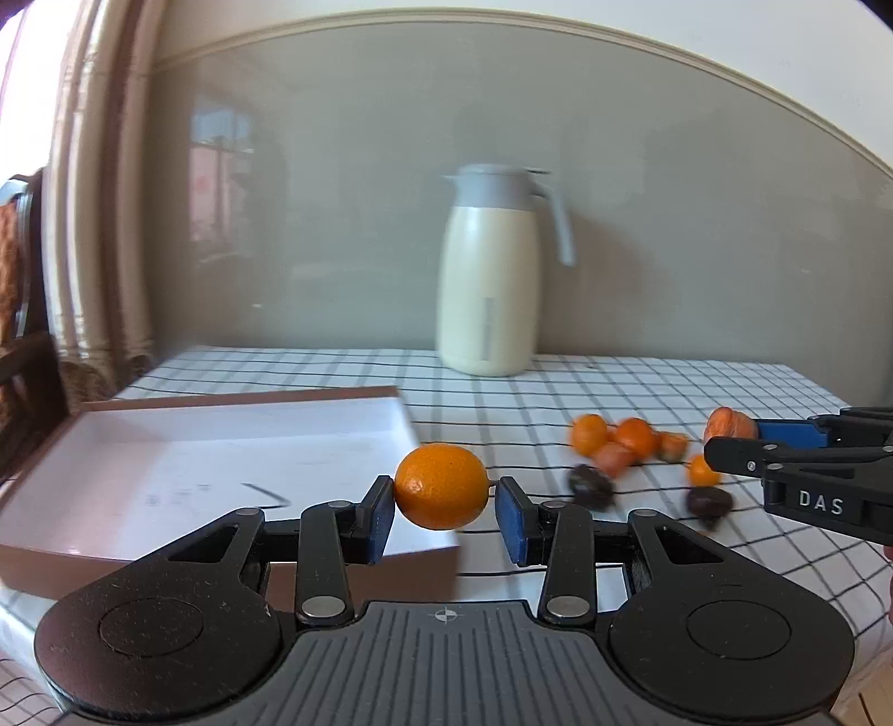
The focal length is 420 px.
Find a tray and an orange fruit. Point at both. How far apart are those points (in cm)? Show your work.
Tray: pixel (128, 477), depth ≈ 28.0 cm
Orange fruit: pixel (441, 485), depth ≈ 13.8 cm
Difference in the image plane ≈ 28.0 cm
Depth difference = 28.0 - 13.8 = 14.2 cm
Straight-line distance = sqrt(difference in the image plane^2 + depth difference^2) = sqrt(28.0^2 + 14.2^2) = 31.4 cm
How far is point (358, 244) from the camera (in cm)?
60.8
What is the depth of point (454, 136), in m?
0.550
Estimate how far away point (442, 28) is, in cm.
47.9
